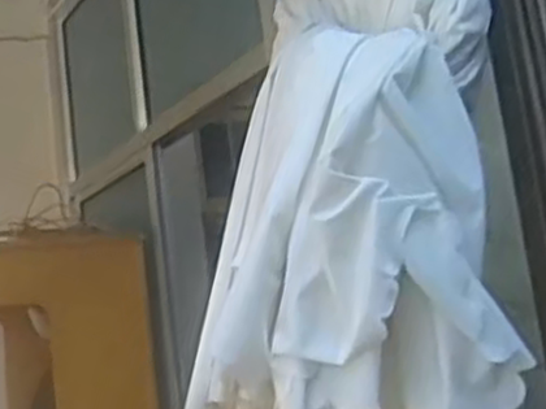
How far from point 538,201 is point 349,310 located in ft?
0.615

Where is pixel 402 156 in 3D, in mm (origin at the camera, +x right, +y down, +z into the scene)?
(89, -35, 683)

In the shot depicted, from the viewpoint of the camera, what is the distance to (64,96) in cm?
276.6

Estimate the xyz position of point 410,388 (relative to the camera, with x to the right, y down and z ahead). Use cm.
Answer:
(9.5, 13.3, 70.8)

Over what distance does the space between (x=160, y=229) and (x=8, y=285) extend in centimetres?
38.0

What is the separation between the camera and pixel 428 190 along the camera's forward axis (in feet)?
2.260

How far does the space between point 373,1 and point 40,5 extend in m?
2.078

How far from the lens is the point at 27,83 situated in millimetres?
2764

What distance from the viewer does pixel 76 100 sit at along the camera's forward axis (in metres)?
2.760

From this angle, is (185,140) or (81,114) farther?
(81,114)

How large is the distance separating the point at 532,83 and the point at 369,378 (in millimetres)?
261

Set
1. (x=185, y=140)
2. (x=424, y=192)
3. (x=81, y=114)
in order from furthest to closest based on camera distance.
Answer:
(x=81, y=114), (x=185, y=140), (x=424, y=192)

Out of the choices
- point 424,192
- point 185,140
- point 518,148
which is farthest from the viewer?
point 185,140

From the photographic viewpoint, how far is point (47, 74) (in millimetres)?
2745

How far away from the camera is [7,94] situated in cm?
276.5

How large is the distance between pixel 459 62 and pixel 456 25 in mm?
28

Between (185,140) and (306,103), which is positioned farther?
(185,140)

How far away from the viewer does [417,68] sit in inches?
27.52

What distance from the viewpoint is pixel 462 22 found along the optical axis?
0.722 m

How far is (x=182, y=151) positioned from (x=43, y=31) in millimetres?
884

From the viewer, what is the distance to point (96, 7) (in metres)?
2.661

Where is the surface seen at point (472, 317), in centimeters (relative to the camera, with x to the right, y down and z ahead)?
(13.3, 7.7, 68.0)
